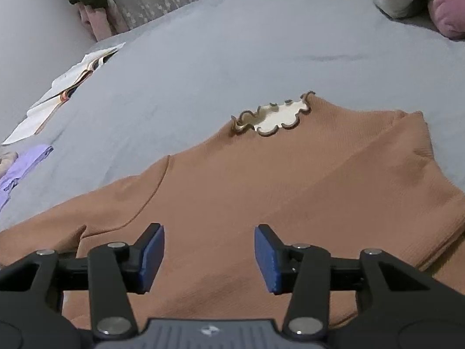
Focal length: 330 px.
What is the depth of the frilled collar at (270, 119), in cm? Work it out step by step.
Real size ≈ 9.2 cm
Endpoints: (231, 131), (310, 107)
Size in the image = √((310 - 231)² + (131 - 107)²) = 83 px
Distance from the camera = focal length · real size / size in the image = 330 · 9.2 / 83 = 36.6 cm
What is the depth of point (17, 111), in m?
1.821
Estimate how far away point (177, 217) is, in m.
0.308
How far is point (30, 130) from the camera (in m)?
1.022
